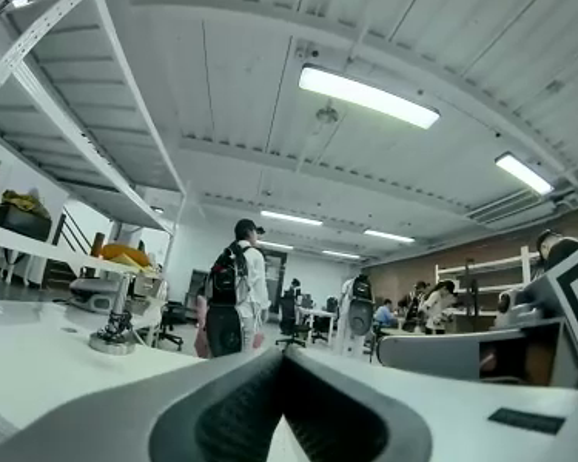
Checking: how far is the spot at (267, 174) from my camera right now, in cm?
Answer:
374.0
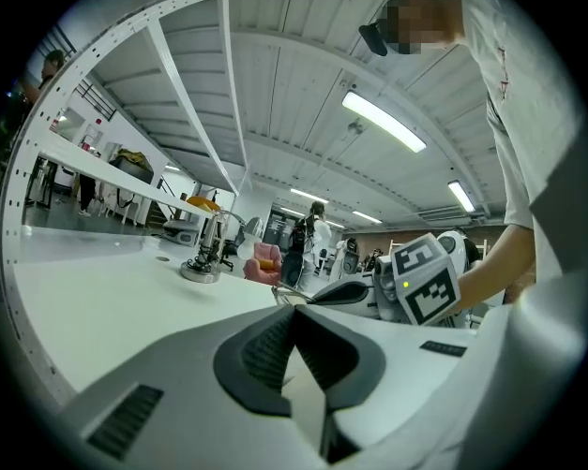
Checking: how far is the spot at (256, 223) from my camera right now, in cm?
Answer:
39.5
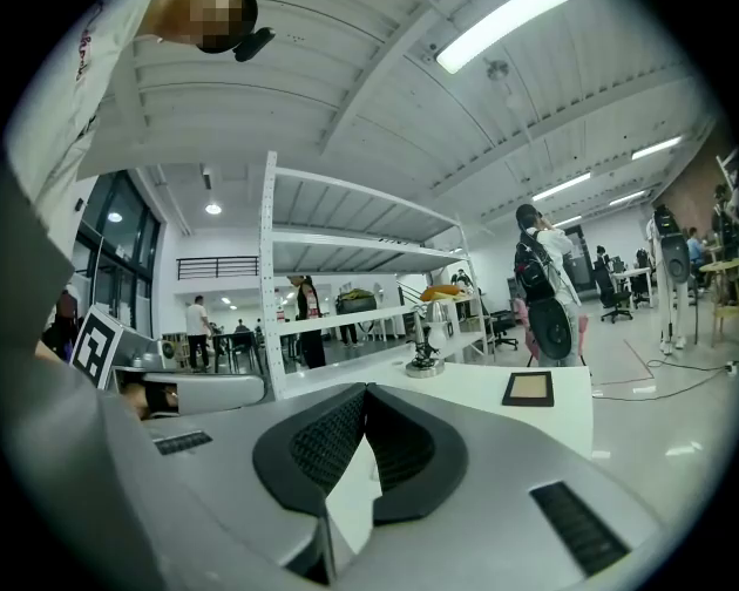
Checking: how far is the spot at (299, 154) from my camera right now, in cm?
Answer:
157.7
